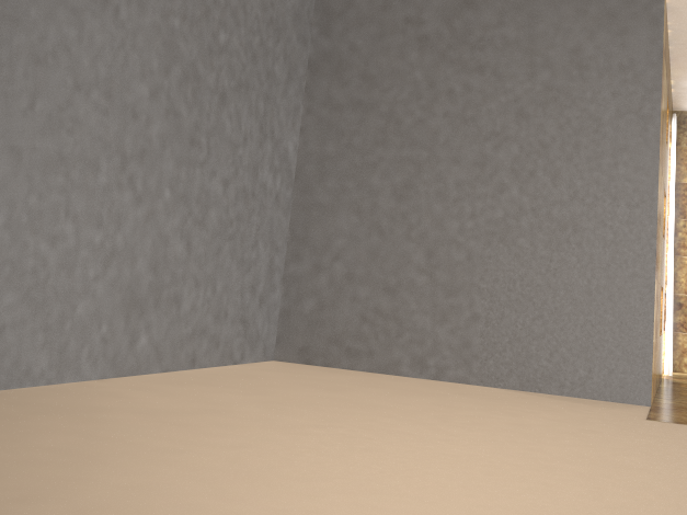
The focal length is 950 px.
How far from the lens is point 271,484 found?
2.59 meters

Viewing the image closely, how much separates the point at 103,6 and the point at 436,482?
101 inches

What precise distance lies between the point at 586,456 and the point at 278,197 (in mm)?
3102

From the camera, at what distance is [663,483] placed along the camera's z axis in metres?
3.10

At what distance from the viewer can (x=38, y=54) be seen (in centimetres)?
379

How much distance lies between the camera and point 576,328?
18.6 ft

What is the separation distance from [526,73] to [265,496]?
4025 mm

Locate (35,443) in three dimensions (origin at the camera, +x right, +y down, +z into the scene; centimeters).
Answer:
(-87, 51, 288)

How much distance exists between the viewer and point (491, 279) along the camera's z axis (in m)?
5.85

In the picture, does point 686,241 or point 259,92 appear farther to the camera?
point 686,241

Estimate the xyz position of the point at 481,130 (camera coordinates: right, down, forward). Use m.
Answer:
(0.87, -0.79, 5.91)

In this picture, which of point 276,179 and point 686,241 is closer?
point 276,179

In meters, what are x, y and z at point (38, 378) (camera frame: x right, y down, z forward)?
(-1.23, 0.47, 4.08)

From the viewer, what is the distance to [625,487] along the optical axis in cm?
299

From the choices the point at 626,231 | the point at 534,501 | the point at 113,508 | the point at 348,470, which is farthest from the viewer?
the point at 626,231

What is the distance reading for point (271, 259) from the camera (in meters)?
6.10

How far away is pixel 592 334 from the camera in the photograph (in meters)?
5.63

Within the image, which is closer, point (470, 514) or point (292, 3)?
point (470, 514)

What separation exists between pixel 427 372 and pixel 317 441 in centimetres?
268

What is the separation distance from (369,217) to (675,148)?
3557 mm

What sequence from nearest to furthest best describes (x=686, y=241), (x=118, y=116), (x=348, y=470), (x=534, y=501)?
(x=534, y=501) < (x=348, y=470) < (x=118, y=116) < (x=686, y=241)

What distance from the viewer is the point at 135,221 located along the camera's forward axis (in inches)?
181

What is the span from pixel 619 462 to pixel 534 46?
10.3 feet
